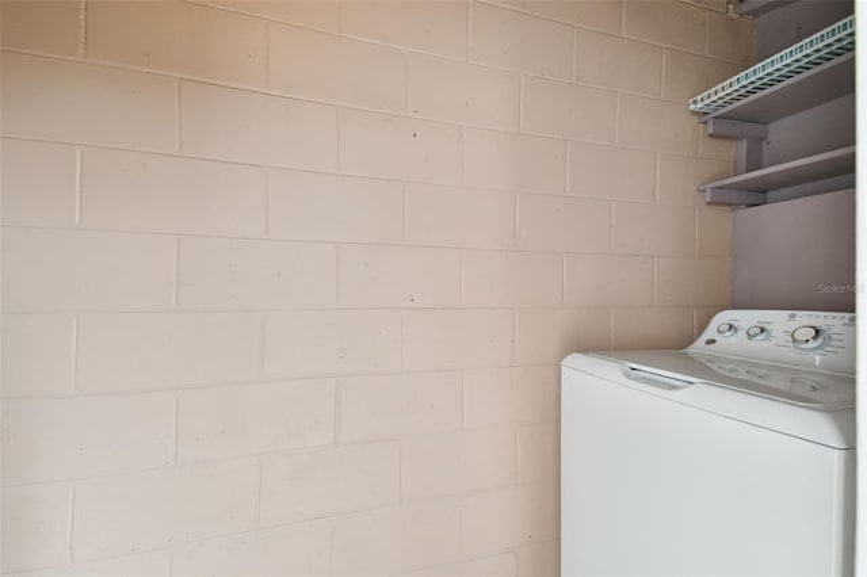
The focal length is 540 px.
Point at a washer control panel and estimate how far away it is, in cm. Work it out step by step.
Location: (783, 337)
Edge pixels: (703, 332), (854, 343)
Size in the image = √((854 - 703)² + (343 - 332)²) = 151 px
Real size ≈ 41.6 cm
Distance from the camera = focal length × real size / size in the image = 540 × 41.6 / 151 = 148.8 cm
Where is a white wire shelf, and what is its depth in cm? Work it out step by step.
Location: (780, 67)
Edge pixels: (692, 110), (854, 31)
Size in the image = √((854 - 692)² + (110 - 31)²) = 180 px
Real size ≈ 53.4 cm
Distance from the camera = focal length × real size / size in the image = 540 × 53.4 / 180 = 160.2 cm
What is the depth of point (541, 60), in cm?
177.5
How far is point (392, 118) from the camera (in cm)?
162.2
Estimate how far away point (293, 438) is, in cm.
153.4
